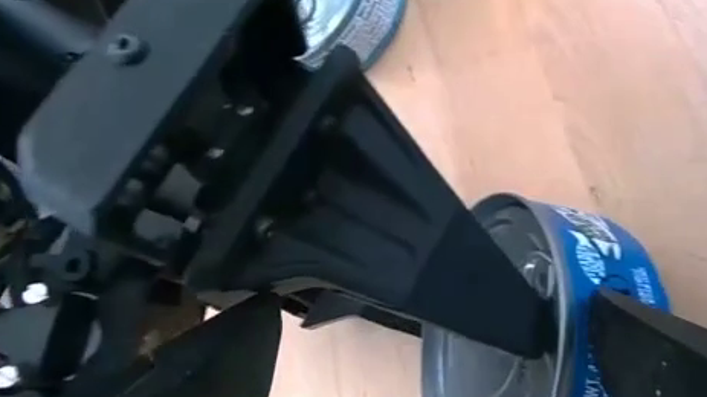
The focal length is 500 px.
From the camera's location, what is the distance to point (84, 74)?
9.3 centimetres

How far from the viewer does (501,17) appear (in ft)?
0.791

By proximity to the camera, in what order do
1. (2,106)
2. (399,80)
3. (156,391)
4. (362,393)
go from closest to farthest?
1. (156,391)
2. (2,106)
3. (362,393)
4. (399,80)

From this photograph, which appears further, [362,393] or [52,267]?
[362,393]

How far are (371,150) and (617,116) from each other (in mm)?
122

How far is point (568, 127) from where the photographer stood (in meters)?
0.198

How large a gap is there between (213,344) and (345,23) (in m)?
0.228

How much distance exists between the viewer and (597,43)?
199 millimetres

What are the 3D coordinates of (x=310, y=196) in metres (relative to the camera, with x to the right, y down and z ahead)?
(-0.009, 0.000, 0.113)

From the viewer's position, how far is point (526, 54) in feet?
0.734

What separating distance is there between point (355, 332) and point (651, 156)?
0.158 metres

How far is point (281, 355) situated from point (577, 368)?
216mm

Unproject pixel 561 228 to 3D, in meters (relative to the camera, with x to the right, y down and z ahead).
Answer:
(0.052, 0.007, 0.120)

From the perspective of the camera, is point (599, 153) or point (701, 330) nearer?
point (701, 330)

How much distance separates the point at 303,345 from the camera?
0.917 feet

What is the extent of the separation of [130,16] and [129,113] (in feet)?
0.068

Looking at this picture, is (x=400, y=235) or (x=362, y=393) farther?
(x=362, y=393)

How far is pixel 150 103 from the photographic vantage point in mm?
90

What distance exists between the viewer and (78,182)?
8.6 cm

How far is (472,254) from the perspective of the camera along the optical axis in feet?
0.368

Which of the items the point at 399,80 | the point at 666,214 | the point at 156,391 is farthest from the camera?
the point at 399,80

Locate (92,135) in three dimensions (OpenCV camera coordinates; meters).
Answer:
(-0.044, -0.011, 0.089)
